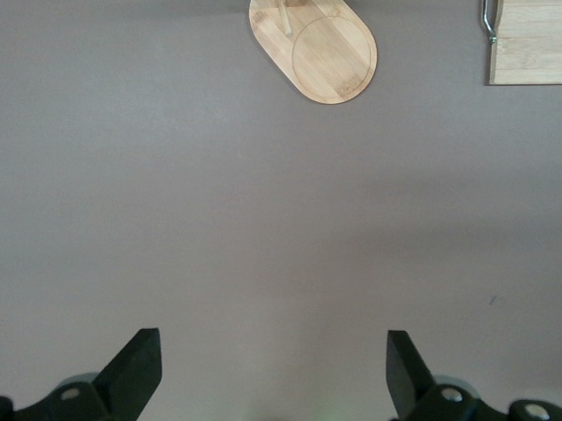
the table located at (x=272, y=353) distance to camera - 68.0 centimeters
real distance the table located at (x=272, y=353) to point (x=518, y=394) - 45.3 centimeters
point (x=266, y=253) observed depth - 64.8 centimeters
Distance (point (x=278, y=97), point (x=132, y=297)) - 41.9 centimeters
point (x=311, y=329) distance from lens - 66.9 centimeters
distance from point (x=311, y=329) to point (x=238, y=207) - 24.8 centimeters
